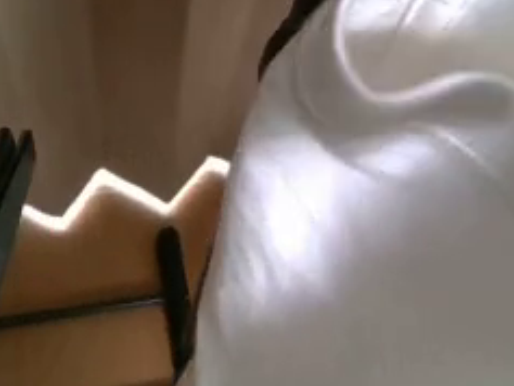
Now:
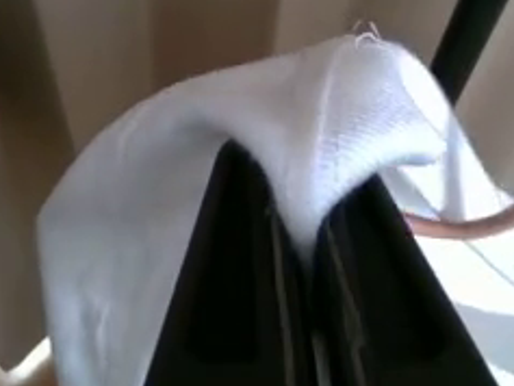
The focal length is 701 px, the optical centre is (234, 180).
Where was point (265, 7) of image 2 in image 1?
out of view
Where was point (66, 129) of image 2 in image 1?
out of view
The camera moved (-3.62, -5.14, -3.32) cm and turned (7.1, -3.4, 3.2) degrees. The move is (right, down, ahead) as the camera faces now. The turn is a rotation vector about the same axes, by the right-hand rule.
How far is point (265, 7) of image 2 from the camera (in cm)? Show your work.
Match in image 1: out of view, so can't triangulate
Depth by eye ≈ 61.5 cm
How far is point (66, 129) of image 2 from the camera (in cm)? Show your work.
Match in image 1: out of view, so can't triangulate
Depth by eye ≈ 69.6 cm
